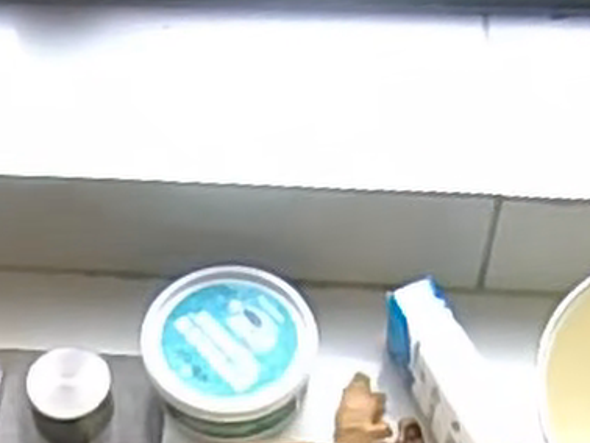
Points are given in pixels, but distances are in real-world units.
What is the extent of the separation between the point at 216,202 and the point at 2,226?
5.12 inches

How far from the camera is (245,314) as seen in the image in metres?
0.632

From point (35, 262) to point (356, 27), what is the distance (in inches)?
9.33

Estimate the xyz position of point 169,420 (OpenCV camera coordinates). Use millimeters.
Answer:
(-66, 105, 633)

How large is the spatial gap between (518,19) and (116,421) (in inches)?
12.73

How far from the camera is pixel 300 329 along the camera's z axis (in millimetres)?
626

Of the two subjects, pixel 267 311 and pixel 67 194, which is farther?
pixel 67 194

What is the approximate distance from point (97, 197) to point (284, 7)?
16.1 centimetres

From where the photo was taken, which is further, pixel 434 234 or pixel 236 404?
pixel 434 234

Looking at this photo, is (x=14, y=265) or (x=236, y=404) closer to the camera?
(x=236, y=404)

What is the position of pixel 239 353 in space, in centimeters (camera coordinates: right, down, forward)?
(-2.9, 6.7, 61.7)

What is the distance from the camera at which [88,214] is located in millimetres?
720

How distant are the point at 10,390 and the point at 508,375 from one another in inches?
10.19

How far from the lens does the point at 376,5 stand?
0.720 meters

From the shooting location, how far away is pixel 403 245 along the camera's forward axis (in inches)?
27.12

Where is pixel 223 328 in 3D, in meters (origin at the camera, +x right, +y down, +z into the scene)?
(-0.037, 0.056, 0.627)

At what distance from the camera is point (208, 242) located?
71.6cm

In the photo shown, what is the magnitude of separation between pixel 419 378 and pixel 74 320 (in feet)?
0.719

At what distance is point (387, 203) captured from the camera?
0.692 metres

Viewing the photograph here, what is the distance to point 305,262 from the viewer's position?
0.706 m

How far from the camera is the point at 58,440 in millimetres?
617
